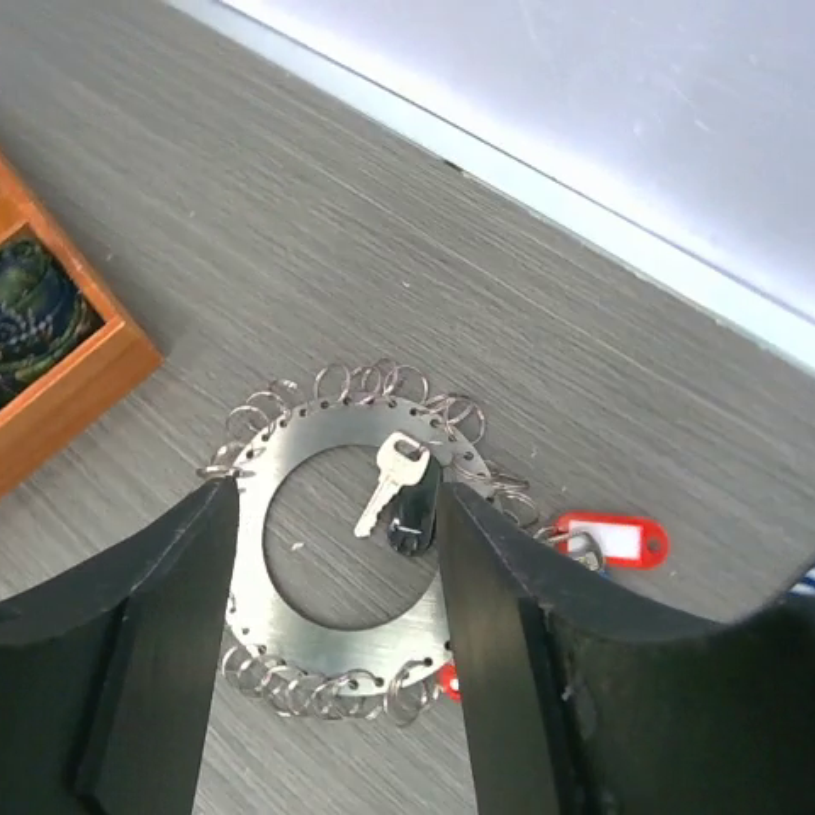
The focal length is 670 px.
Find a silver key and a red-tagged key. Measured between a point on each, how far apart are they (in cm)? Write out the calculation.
Silver key: pixel (401, 471), depth ≈ 31.3 cm
Red-tagged key: pixel (632, 542), depth ≈ 28.6 cm
Gap in the image plane ≈ 10.2 cm
Depth gap = 31.3 - 28.6 = 2.7 cm
Distance = √(gap in the image plane² + depth gap²) = √(10.2² + 2.7²) = 10.6 cm
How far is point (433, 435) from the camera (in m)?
0.32
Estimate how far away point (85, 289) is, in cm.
31.8
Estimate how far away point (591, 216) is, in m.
0.34
